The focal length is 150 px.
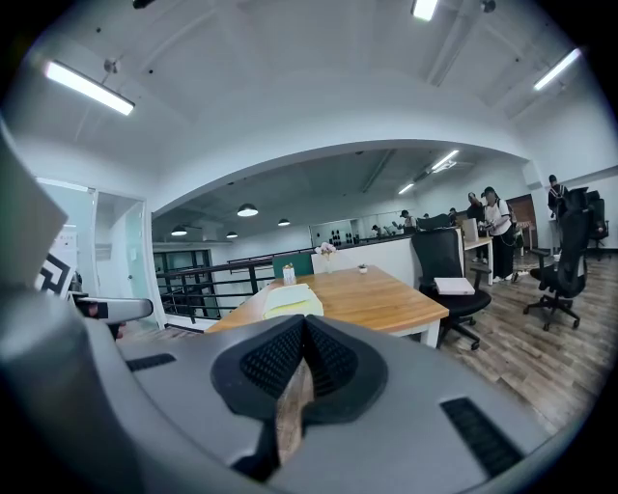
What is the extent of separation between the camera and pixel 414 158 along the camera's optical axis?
11.930 ft

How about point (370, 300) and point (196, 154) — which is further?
point (196, 154)

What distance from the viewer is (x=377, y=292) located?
701 mm

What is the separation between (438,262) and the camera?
1.122 meters

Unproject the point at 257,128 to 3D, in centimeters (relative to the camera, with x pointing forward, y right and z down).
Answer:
(157.6, -66.0, -152.5)

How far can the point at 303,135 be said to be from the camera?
1.508m

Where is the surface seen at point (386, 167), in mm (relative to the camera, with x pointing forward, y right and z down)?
(4255, 2698, -2600)

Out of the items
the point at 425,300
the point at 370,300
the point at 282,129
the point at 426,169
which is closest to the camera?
the point at 425,300

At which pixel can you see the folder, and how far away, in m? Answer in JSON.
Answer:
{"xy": [289, 300], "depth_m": 0.589}

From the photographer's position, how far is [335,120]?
4.760ft

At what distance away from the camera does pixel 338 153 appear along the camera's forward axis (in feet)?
5.329

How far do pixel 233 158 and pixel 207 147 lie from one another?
61.3 cm

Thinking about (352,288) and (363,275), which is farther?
(363,275)

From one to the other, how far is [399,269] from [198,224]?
21.137ft

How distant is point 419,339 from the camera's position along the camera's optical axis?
392 mm

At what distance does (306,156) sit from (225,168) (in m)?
1.082

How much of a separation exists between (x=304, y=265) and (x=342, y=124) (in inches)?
67.95

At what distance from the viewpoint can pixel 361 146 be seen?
149.5 centimetres
